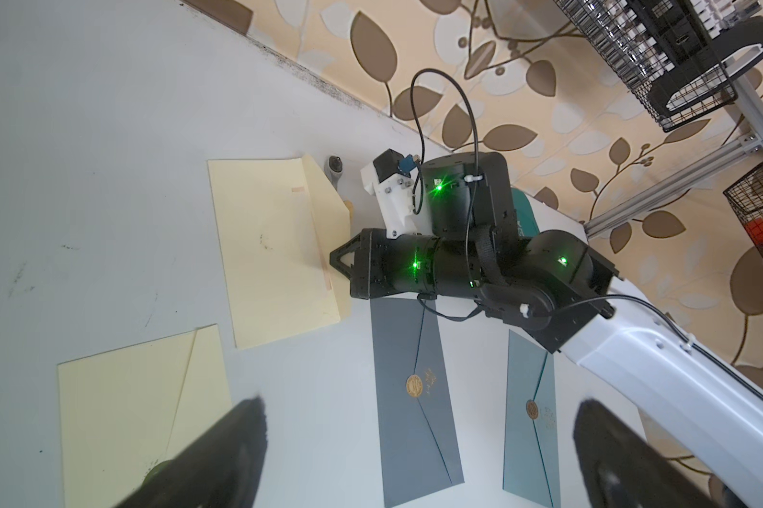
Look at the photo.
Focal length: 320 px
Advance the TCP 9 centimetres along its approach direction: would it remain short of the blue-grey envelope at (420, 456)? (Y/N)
Y
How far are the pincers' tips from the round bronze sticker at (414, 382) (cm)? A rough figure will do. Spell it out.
thirty-five centimetres
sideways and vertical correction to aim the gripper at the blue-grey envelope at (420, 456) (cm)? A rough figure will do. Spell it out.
zero centimetres to the left / thirty-one centimetres down
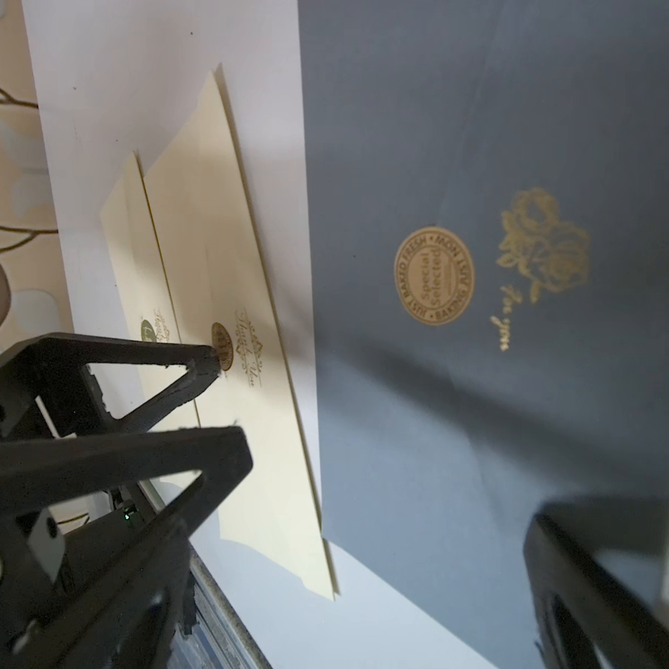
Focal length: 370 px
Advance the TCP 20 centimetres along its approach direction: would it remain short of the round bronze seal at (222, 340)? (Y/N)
N
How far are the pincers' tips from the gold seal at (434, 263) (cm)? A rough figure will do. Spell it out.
seven centimetres
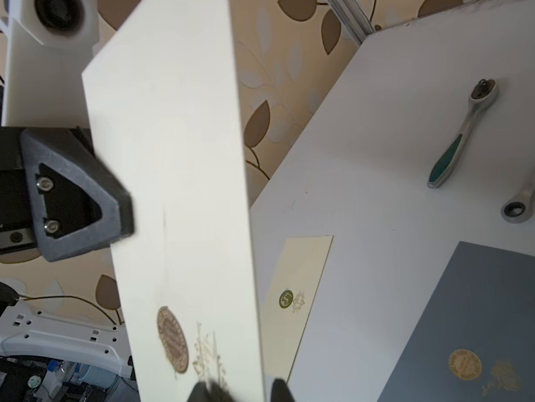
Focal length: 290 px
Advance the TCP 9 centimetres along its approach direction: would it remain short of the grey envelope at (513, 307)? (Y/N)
Y
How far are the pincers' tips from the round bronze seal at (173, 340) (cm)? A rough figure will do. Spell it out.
four centimetres
